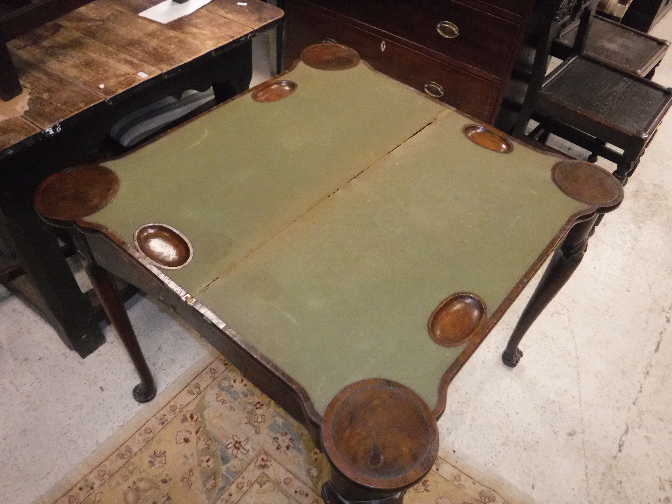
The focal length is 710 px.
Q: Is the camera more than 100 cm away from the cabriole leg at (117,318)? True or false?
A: True.
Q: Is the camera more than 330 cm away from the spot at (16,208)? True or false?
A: False.
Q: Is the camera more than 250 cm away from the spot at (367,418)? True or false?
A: False.
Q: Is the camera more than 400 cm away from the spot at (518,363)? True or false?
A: False.
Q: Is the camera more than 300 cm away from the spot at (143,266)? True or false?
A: False.
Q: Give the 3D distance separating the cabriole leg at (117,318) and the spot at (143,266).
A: 40.1 cm.
